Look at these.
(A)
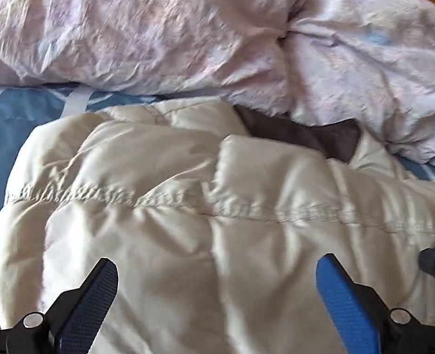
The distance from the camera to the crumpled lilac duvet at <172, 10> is 279 millimeters.
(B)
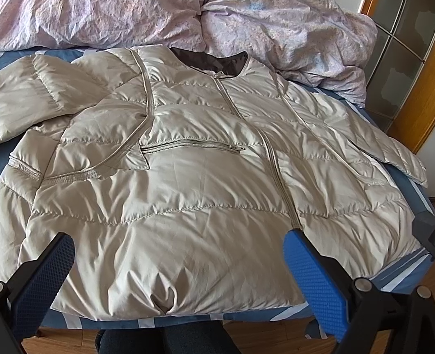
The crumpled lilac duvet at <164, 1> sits 481 millimeters from the camera.
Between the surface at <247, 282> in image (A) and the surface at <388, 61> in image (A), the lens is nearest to the surface at <247, 282> in image (A).
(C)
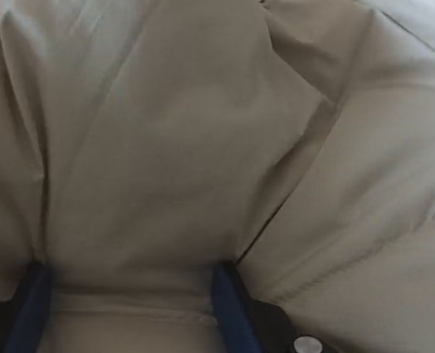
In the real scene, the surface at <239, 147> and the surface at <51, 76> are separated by 52 millimeters, point to point.
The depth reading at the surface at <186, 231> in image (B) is 196 millimeters.
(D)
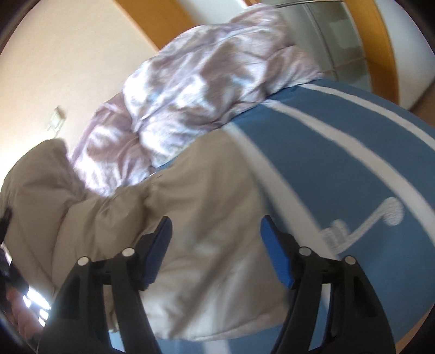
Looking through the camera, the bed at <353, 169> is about 158 millimeters away.
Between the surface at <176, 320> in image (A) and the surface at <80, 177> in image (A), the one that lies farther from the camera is the surface at <80, 177> in image (A).
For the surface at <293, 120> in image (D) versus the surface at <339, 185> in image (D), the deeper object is the surface at <293, 120> in image (D).
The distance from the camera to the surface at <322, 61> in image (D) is 686 millimeters.
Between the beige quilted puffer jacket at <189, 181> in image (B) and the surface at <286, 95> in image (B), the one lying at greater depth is the surface at <286, 95> in image (B).
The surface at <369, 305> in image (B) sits 62 millimeters from the camera.
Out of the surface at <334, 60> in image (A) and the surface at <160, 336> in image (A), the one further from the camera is the surface at <334, 60> in image (A).
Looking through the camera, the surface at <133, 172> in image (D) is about 470 millimeters away.
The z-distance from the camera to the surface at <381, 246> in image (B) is 268 millimeters.
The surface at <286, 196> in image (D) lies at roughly 196 millimeters from the camera.
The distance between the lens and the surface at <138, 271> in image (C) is 100 millimeters.
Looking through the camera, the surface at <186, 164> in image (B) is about 256 millimeters away.
